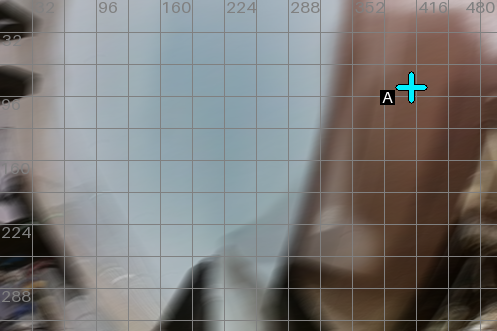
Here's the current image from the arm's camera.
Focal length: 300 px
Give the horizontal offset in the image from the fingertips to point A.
Something like 1.6 in right.
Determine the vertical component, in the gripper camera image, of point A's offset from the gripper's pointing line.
2.7 in up in the tool frame.
